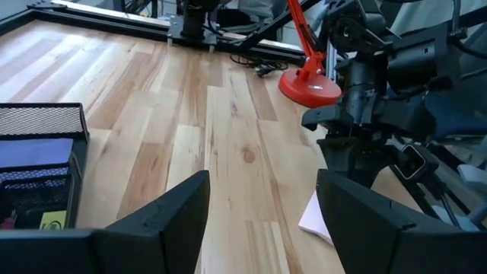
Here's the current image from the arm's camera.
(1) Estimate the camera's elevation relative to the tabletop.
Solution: It's 245 millimeters up.
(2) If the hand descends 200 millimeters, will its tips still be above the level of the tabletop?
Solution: Nope
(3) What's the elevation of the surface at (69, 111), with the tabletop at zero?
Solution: Its height is 46 millimeters.
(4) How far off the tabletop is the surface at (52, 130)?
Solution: It's 18 millimeters up.
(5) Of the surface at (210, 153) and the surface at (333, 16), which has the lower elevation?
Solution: It's the surface at (210, 153).
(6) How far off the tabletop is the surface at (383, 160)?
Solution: Its height is 76 millimeters.
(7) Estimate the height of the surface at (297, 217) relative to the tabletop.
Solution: It's 0 millimeters up.
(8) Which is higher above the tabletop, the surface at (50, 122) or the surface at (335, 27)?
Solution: The surface at (335, 27) is higher.
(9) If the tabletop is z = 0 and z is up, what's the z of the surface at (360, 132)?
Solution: It's 99 millimeters up.
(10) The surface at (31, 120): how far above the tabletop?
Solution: Its height is 32 millimeters.
